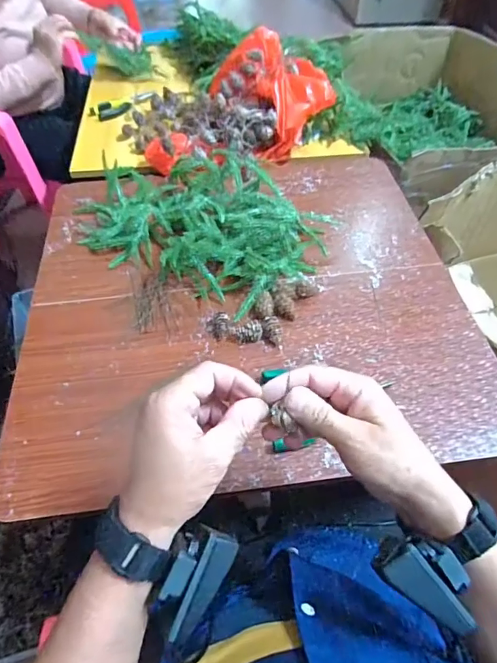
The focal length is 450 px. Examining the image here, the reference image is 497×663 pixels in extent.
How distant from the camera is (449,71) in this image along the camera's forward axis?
136.6 cm

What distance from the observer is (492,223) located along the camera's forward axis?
3.180 feet

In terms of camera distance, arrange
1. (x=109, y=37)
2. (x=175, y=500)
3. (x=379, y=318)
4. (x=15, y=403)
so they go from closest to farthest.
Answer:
(x=175, y=500)
(x=15, y=403)
(x=379, y=318)
(x=109, y=37)

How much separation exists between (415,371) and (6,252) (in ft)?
3.90

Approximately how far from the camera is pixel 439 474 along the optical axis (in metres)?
0.33

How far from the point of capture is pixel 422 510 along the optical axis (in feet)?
1.04

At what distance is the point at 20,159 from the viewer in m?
1.07

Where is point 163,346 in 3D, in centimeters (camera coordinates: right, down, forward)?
(-10.6, 1.8, 56.9)

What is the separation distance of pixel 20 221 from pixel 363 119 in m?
0.97

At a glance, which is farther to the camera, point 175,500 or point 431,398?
point 431,398

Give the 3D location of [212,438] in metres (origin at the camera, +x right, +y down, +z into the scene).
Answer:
(-0.025, 0.074, 0.315)

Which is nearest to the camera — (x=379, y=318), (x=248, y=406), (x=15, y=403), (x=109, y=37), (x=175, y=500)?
(x=175, y=500)

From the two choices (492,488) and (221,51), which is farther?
(221,51)

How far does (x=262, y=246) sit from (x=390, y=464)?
1.303 feet

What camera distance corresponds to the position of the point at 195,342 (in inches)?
22.55

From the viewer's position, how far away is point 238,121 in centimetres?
77.8

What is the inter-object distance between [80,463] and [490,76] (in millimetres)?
1460

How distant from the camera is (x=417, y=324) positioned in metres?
0.59

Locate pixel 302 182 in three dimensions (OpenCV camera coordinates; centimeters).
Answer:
(9.3, -25.7, 77.9)

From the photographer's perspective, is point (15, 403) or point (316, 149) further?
point (316, 149)

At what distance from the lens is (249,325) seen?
56.0 cm

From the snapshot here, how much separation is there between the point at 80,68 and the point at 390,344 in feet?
4.17

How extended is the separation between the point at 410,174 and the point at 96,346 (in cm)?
69.1
